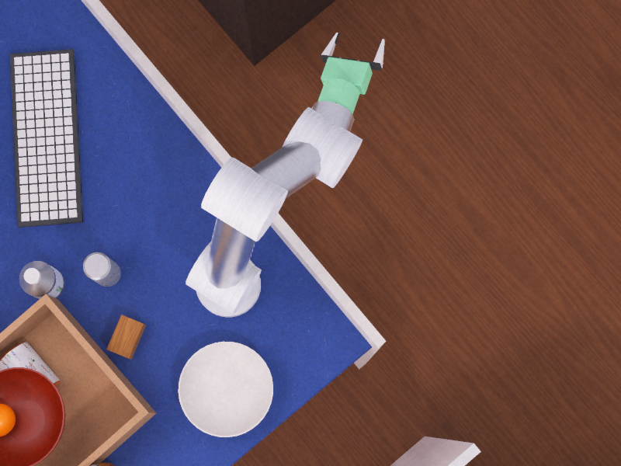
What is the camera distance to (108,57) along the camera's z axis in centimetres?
261.6

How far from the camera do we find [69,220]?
100.51 inches

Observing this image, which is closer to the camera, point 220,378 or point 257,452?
point 220,378

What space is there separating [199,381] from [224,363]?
0.06 meters

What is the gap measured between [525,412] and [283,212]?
851 mm

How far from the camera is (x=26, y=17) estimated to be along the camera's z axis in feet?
8.63

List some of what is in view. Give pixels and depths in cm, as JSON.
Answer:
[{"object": "keyboard", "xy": [46, 138], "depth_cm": 257.5}, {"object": "bottle", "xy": [41, 279], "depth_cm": 242.1}]

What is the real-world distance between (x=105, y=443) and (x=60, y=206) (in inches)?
19.35

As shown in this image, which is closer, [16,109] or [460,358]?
[16,109]

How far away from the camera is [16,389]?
2.44m

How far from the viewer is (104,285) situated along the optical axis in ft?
8.26

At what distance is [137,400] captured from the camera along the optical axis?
2.40m

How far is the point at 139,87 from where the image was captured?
2607 mm

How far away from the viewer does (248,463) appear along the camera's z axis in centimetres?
341.4

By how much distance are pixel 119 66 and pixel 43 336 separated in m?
0.57

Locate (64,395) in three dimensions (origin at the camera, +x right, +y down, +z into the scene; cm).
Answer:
(-48.5, 32.0, 251.4)

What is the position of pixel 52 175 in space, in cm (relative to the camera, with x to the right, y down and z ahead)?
(-51.8, -11.6, 256.4)

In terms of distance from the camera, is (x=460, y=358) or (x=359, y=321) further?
(x=460, y=358)
